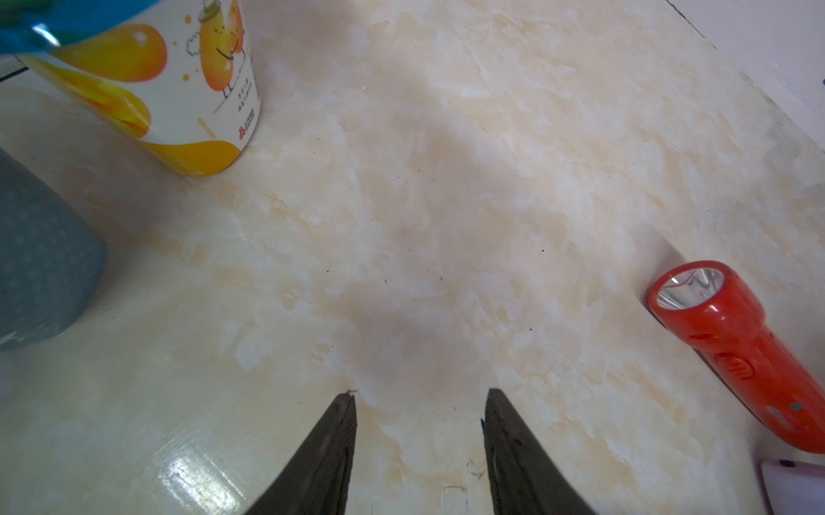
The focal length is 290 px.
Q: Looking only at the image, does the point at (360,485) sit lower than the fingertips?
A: yes
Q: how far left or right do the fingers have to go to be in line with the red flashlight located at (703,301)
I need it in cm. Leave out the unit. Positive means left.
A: -15.7
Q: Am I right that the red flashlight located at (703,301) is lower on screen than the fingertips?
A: no
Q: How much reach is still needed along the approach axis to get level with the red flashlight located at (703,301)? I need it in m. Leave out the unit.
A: 0.066
